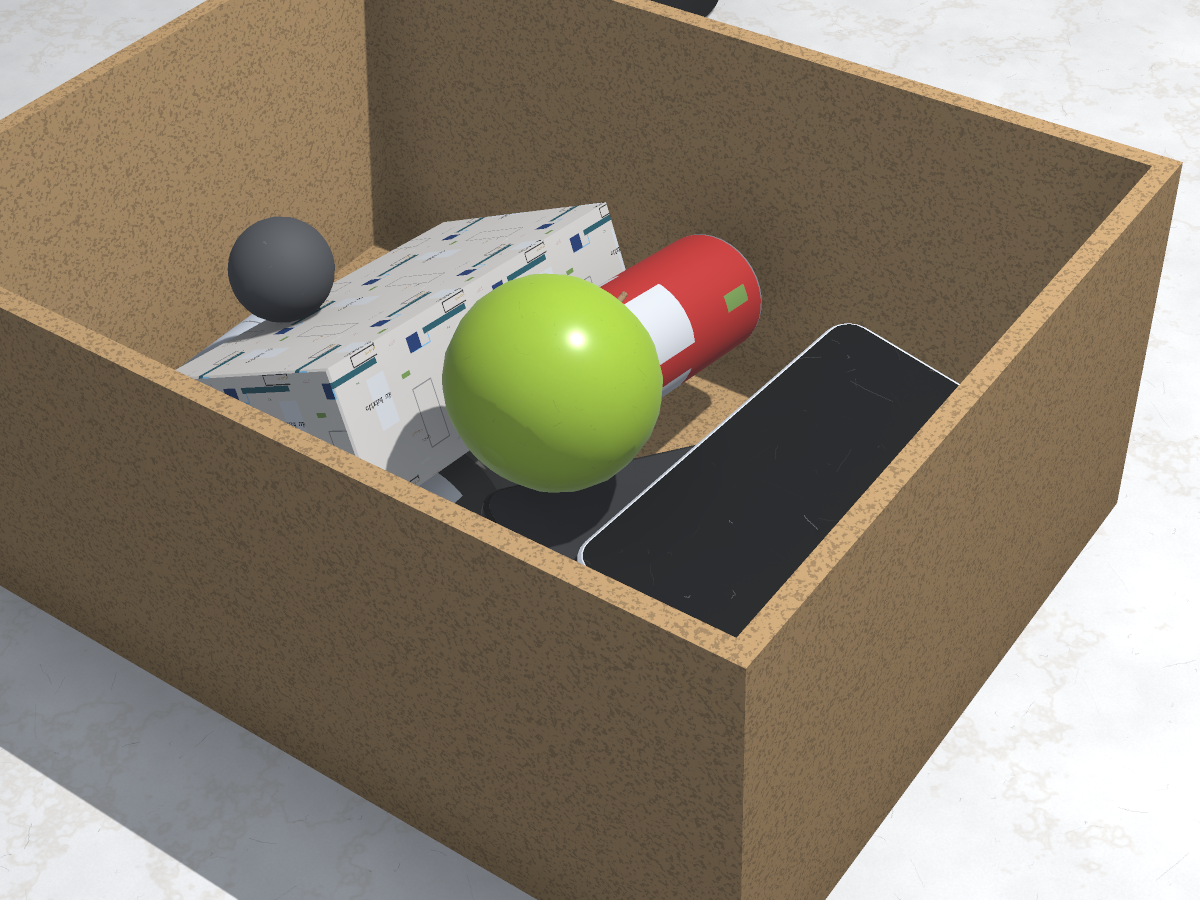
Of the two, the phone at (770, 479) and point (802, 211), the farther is point (802, 211).
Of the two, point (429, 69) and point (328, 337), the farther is point (429, 69).
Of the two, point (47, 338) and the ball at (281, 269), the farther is the ball at (281, 269).
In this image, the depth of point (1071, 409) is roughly 69 cm.
